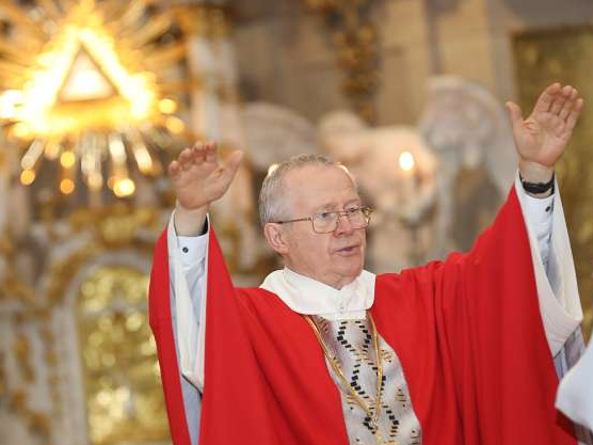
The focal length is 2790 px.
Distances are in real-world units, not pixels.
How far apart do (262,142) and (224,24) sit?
35.0 inches

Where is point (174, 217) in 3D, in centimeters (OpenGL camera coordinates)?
(-37, 2, -844)

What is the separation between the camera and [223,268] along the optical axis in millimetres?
8460

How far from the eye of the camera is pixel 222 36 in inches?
783

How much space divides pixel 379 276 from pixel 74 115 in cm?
1040

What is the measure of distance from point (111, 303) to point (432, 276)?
10143 mm

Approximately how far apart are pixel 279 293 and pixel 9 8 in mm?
10951

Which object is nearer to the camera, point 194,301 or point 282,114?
point 194,301

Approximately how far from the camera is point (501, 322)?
27.6 feet

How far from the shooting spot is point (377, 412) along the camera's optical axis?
857 cm

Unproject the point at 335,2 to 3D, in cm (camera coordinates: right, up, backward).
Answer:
(29, 164, -2087)

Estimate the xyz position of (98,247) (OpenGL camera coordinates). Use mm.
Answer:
(-1338, -166, -18867)

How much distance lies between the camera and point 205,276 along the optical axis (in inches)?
331

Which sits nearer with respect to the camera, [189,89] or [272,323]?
[272,323]

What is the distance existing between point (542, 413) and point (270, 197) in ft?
3.95

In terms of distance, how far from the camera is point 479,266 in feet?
28.3

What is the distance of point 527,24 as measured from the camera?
20258 millimetres

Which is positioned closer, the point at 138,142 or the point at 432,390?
the point at 432,390

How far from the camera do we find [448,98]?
59.2 ft

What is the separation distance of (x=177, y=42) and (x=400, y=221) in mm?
3275

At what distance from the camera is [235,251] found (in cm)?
1897
